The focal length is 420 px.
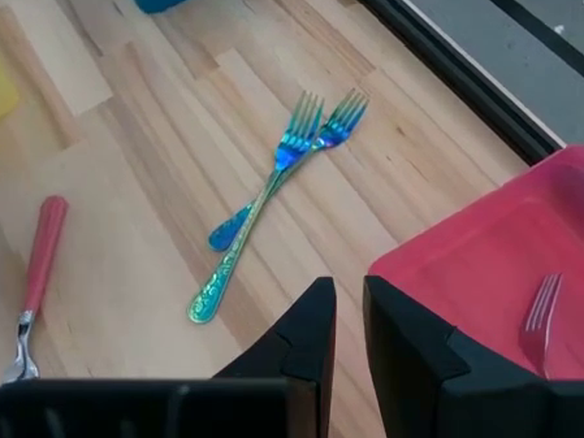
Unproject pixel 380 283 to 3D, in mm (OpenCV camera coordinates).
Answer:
(21, 15, 99)

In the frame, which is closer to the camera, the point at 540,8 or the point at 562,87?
the point at 562,87

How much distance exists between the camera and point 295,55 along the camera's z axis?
0.403 metres

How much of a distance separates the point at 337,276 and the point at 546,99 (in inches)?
53.77

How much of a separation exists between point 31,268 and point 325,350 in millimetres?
342

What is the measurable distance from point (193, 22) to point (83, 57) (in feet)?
0.366

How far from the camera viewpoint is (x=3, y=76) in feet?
1.306

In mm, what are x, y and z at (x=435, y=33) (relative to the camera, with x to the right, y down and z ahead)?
(133, -172, 382)

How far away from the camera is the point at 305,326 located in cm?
7.5

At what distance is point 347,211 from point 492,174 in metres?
0.125

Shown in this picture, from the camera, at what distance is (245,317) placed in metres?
0.315

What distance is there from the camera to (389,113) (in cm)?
37.1

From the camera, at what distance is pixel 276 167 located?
1.165 ft

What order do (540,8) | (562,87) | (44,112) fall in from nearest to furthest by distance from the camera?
1. (44,112)
2. (562,87)
3. (540,8)

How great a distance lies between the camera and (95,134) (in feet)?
1.265

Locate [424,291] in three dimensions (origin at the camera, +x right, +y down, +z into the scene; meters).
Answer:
(0.100, 0.054, 0.310)

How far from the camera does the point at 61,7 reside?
0.449 m

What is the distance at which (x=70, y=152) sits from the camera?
1.248 ft

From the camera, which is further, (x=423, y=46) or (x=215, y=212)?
(x=423, y=46)

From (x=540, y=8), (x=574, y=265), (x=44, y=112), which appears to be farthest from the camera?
(x=540, y=8)

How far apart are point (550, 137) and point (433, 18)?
136.2 cm

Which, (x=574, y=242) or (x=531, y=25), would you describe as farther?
(x=531, y=25)

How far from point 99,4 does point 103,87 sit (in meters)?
0.110
